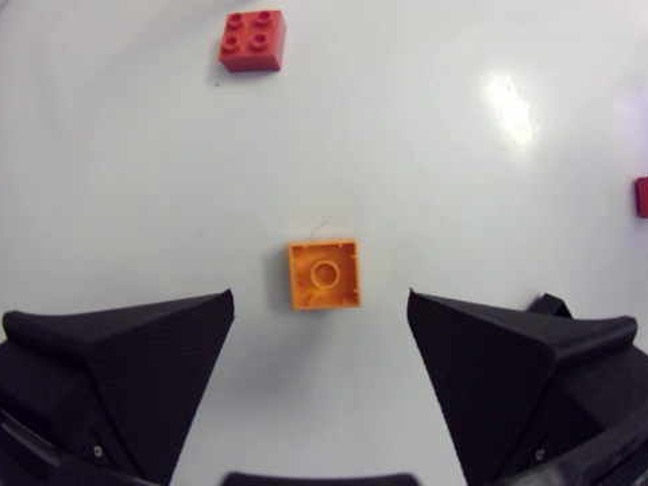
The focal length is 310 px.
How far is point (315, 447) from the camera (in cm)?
16.6
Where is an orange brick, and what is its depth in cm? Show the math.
Pixel: (324, 261)
Edges: (322, 240), (326, 309)
Span in the image = sqrt((326 - 322)^2 + (309 - 240)^2) = 69 px
True span: about 3.3 cm
Distance = focal length * true span / span in the image = 310 * 3.3 / 69 = 14.8 cm
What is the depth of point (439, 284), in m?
0.156
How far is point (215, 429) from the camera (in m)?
0.171
